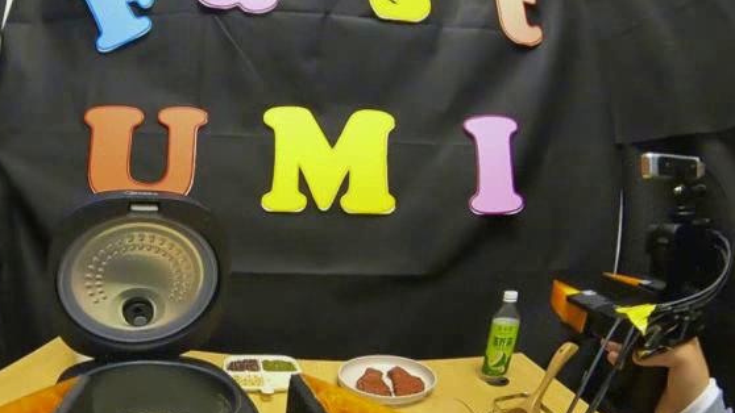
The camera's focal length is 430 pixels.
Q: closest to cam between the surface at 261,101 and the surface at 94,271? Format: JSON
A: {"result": "surface at 94,271"}
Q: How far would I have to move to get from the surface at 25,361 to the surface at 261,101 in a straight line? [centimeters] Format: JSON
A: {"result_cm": 91.3}
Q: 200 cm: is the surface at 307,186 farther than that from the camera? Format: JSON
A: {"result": false}
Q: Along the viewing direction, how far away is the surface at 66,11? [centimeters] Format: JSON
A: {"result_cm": 83.8}
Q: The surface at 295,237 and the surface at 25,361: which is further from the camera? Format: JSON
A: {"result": "surface at 295,237"}
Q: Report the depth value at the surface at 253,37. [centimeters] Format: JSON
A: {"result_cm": 103.3}
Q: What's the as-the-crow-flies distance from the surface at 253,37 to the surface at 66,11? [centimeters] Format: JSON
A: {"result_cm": 55.8}
